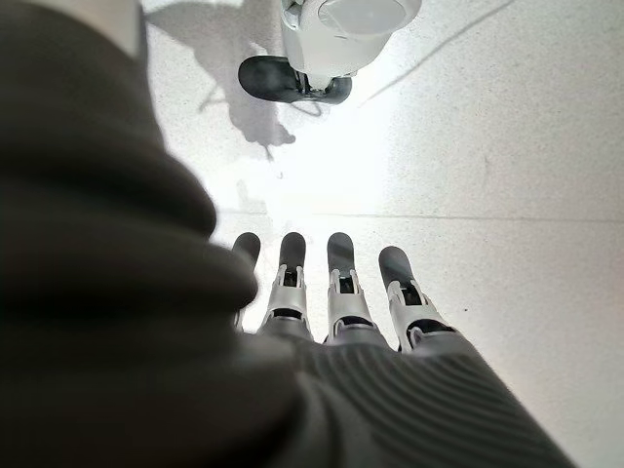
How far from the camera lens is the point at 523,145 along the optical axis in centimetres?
49.4

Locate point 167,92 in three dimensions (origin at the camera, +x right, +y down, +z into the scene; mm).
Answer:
(-214, -257, 515)

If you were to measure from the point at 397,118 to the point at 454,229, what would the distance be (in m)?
0.230

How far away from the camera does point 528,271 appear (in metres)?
0.550

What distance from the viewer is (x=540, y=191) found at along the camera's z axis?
51.1 centimetres

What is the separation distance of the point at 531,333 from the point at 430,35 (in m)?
0.596

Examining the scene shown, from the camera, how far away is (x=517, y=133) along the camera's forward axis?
490 millimetres

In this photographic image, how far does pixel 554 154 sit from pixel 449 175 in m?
0.173

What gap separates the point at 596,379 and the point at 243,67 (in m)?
0.941

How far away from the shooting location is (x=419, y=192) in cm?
52.9

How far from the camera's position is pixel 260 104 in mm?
513

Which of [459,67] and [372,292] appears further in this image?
[372,292]

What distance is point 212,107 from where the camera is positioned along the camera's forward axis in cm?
51.9

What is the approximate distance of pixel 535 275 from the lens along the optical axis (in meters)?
0.551

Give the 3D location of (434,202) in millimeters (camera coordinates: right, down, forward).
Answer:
(268, -63, 532)

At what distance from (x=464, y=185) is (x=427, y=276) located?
181 mm

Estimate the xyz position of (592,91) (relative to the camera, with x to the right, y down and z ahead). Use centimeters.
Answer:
(50.0, -24.0, 46.1)

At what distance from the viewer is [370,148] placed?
0.517 meters

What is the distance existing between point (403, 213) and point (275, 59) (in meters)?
0.341
